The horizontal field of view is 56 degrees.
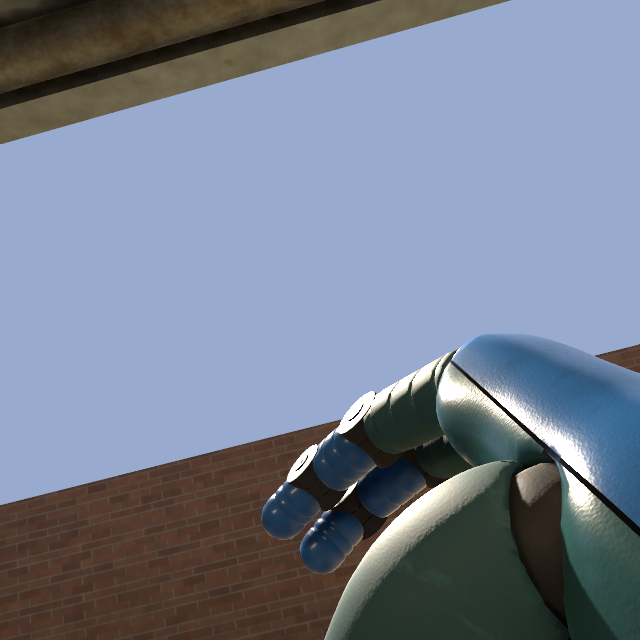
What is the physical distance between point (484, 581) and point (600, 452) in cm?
2.2

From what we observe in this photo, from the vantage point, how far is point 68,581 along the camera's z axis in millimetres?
6169

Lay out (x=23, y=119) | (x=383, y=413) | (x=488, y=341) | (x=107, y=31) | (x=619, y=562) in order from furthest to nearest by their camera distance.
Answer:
(x=23, y=119) → (x=107, y=31) → (x=383, y=413) → (x=488, y=341) → (x=619, y=562)

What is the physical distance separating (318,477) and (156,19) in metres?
2.026

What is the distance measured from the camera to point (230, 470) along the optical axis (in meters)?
6.338

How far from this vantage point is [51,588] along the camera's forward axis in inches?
242.82

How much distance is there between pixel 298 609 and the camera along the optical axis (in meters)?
5.781

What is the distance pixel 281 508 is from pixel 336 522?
1.8 centimetres

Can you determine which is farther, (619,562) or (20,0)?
(20,0)

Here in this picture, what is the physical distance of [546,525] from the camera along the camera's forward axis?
0.077 metres

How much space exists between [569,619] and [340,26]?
2.215 m

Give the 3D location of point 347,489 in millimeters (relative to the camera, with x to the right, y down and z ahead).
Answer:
(8, 50, 179)

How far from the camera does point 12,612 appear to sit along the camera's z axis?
613.8cm

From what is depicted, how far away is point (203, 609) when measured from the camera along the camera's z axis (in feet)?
19.350

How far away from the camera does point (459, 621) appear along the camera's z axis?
0.253 ft

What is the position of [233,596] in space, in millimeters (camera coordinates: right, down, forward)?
(-842, 2692, 5902)

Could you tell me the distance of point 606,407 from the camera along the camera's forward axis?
8.2cm

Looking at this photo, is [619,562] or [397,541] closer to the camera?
[619,562]

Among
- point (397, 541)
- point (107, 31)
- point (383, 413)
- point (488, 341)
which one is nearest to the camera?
point (397, 541)

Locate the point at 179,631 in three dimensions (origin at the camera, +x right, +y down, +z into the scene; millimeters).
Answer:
(-1358, 3010, 5858)

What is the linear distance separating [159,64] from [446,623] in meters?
2.202

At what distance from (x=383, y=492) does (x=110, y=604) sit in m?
6.811

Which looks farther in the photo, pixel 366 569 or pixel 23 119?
pixel 23 119
